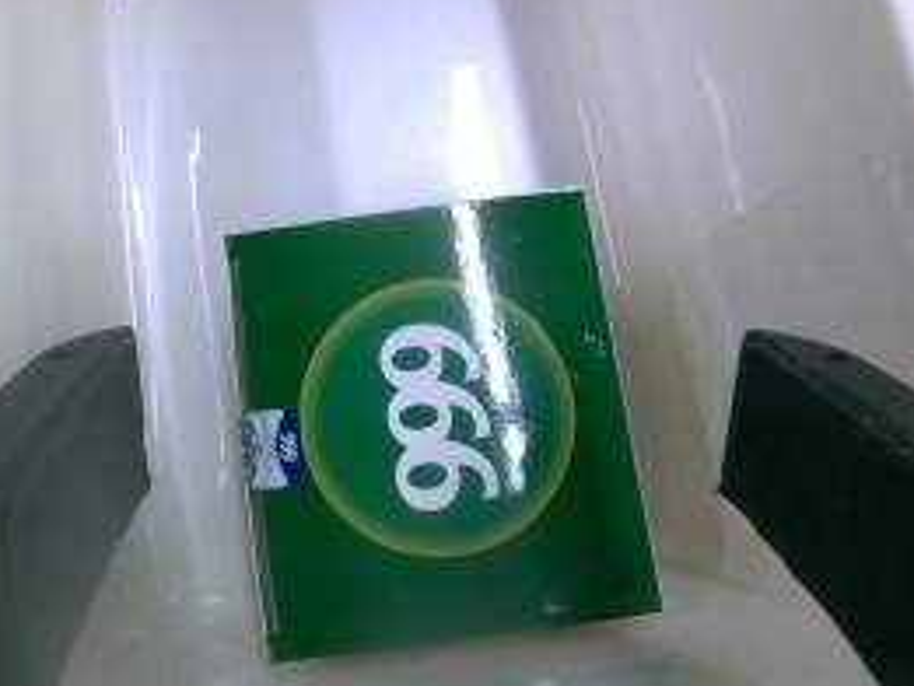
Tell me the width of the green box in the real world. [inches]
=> 2.9 inches
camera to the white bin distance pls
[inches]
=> 8.7 inches
